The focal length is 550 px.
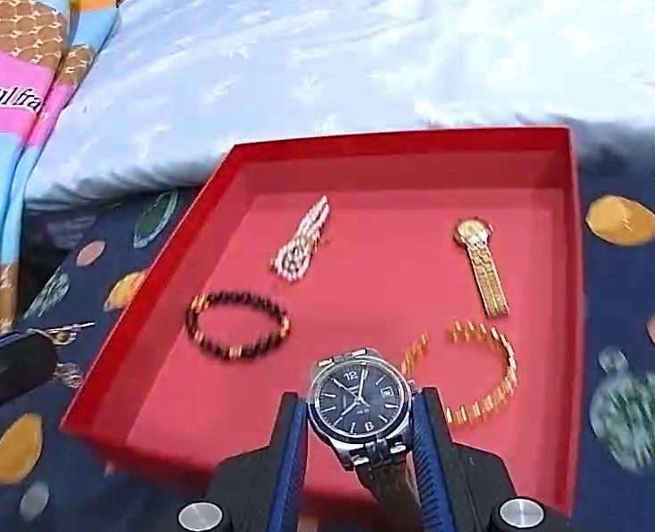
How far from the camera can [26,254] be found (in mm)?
514

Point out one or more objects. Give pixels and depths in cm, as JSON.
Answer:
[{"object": "blue-faced watch", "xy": [362, 398], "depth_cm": 12.2}]

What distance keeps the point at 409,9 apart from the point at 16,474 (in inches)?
21.59

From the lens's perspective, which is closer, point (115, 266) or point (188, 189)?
point (115, 266)

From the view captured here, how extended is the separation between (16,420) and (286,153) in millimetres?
273

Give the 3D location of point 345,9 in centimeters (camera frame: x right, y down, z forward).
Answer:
(1.8, -28.8, 57.7)

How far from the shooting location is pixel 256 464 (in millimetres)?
92

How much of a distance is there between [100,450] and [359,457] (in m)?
0.199

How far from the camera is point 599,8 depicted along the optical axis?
45.9 cm

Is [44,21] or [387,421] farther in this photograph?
[44,21]

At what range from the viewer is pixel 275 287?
0.354m

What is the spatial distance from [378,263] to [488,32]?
10.39 inches

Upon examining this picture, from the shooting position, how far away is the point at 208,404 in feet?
0.991

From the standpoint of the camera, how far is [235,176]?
1.328 feet

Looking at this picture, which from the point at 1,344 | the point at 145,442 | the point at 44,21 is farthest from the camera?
the point at 44,21

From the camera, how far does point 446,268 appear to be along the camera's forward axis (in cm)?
32.5

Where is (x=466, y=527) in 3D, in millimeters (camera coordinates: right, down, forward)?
(20, 38, 73)

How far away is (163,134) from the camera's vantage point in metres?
0.475
